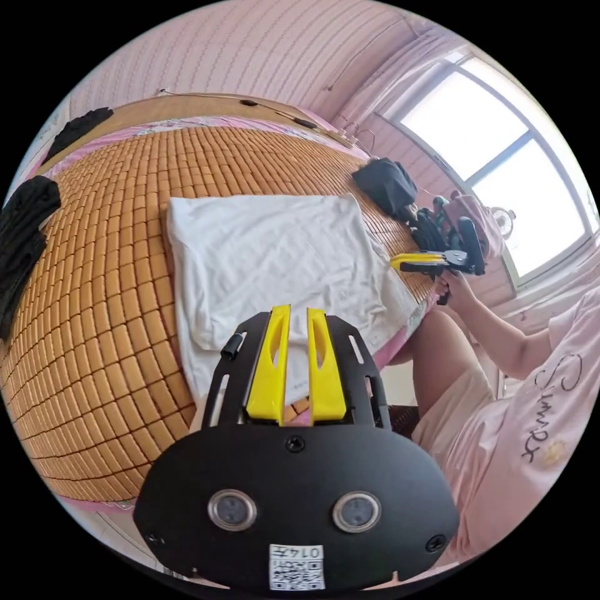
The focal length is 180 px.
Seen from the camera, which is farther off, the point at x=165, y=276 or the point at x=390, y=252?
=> The point at x=390, y=252.
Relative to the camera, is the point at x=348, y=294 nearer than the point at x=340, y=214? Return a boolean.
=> True
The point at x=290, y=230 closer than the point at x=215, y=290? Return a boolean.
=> False
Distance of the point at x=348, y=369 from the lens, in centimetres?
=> ~7.7 cm.
